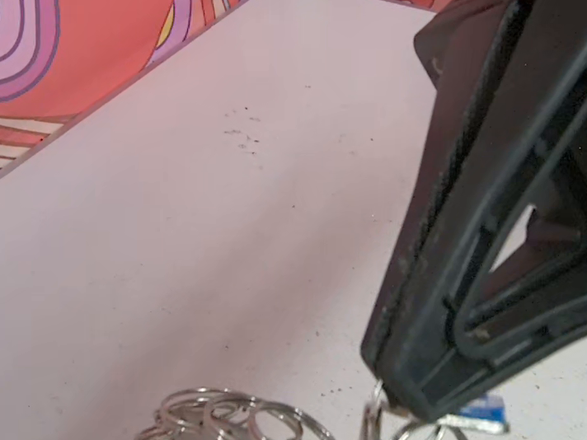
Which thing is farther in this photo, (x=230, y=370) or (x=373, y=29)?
(x=373, y=29)

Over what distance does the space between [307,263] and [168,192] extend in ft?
0.51

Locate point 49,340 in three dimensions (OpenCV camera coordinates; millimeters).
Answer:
(-173, 80, 426)

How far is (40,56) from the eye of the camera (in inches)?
23.26

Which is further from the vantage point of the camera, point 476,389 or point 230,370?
point 230,370

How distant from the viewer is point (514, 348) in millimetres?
105

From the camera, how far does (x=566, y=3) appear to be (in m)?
0.10

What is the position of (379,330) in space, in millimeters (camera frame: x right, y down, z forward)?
(16, 18, 100)

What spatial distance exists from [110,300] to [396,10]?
1.577ft

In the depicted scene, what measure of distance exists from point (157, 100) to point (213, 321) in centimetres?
29.1

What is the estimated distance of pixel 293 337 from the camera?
0.40 metres

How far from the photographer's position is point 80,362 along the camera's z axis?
409 millimetres

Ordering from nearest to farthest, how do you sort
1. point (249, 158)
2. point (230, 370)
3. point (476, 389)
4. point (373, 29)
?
point (476, 389)
point (230, 370)
point (249, 158)
point (373, 29)

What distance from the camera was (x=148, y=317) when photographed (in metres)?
0.43

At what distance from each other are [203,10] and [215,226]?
0.38 metres

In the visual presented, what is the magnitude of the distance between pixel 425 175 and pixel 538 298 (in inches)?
1.29

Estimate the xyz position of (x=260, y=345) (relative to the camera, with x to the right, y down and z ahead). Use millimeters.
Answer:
(-20, 81, 397)

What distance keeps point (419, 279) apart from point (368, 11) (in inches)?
26.06

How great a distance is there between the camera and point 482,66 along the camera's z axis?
0.11 meters

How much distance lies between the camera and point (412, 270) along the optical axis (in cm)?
10.0

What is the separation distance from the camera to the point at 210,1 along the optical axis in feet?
2.45

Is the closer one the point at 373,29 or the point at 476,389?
the point at 476,389

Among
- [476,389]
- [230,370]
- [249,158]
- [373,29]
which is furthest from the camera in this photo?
[373,29]
